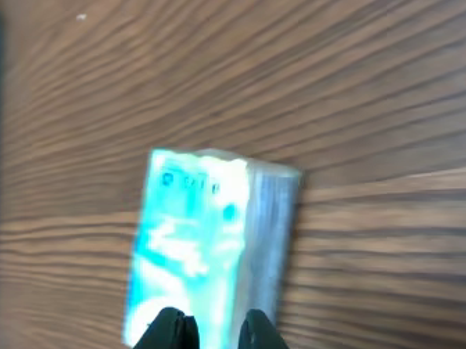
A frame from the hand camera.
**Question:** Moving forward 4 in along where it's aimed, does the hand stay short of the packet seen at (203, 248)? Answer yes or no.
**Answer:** no

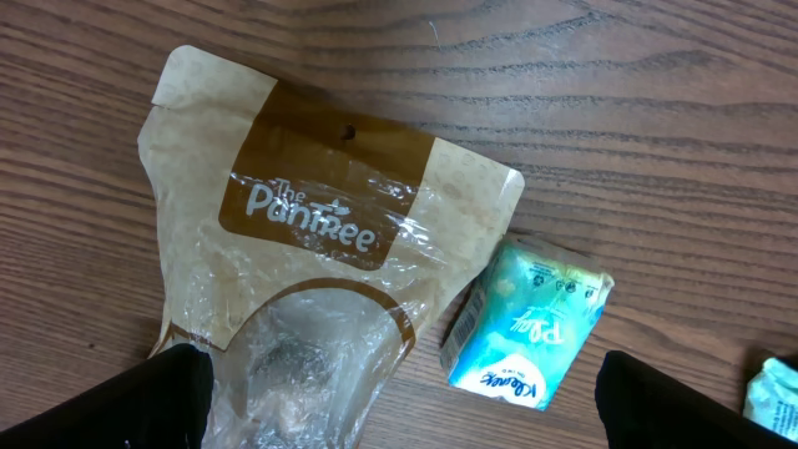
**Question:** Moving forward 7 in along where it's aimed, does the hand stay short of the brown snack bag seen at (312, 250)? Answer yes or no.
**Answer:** no

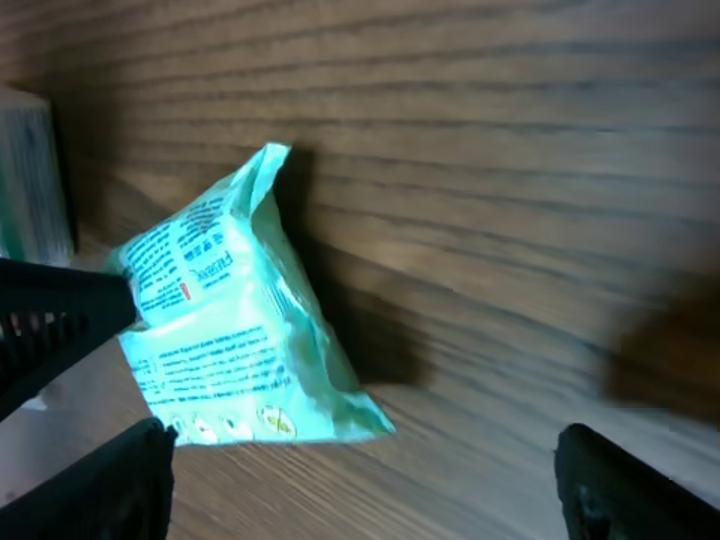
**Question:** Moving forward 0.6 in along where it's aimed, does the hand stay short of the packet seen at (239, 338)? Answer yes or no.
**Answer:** yes

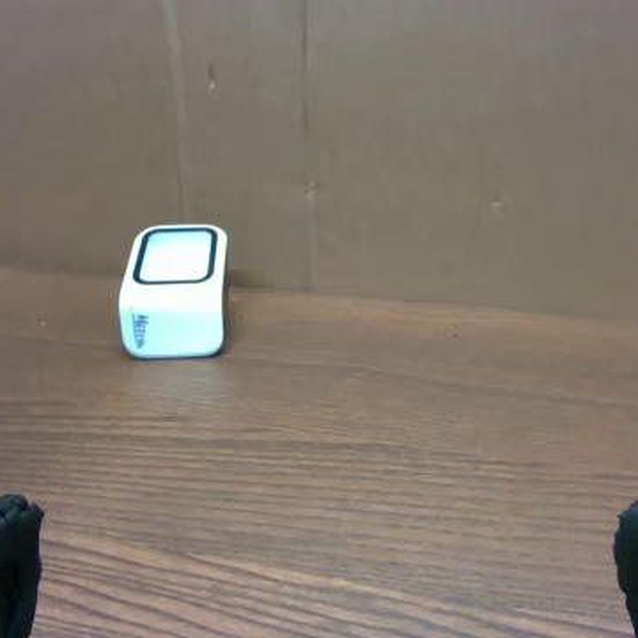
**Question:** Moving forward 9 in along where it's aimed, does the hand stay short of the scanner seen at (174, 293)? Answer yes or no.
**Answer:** yes

